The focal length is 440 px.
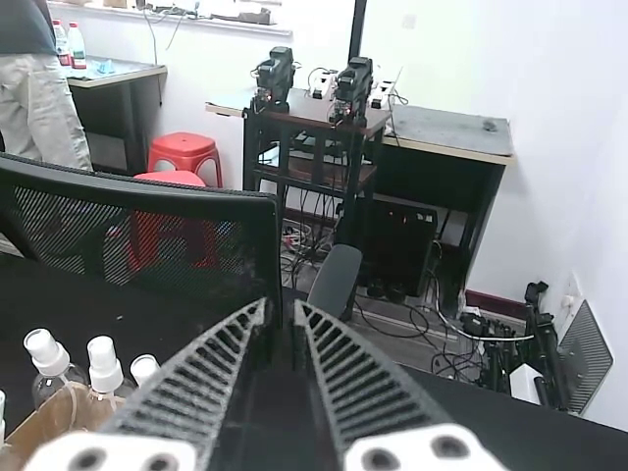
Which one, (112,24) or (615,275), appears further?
(112,24)

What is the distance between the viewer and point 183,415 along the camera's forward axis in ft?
0.28

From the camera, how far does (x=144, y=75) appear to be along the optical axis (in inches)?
72.11

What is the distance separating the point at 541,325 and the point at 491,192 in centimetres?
45.4

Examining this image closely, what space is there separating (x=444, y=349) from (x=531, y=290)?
43.0 centimetres

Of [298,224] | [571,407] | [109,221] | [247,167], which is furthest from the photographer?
[298,224]

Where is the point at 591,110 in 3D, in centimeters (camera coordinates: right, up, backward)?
(84.3, 36.0, -132.6)

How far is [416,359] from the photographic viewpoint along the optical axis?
134.8 cm

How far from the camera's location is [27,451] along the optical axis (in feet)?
1.07

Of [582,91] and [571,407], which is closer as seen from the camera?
[571,407]

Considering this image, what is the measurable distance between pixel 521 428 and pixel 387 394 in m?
0.43

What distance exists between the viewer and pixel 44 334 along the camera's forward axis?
0.30 meters

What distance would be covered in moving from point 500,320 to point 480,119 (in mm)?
703

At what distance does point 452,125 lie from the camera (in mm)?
1381

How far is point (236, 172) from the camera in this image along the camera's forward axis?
2027 millimetres

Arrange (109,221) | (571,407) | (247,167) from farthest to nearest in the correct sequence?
(247,167)
(571,407)
(109,221)

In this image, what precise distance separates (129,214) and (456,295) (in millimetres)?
1394

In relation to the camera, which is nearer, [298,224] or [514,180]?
[514,180]

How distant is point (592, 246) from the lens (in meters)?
1.26

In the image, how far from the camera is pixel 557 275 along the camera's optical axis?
5.041 ft

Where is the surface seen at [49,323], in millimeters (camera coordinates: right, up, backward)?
(-304, -108, -524)

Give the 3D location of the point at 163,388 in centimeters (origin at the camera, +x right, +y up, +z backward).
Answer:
(-3.0, -3.2, -9.1)

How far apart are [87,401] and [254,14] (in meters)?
1.64
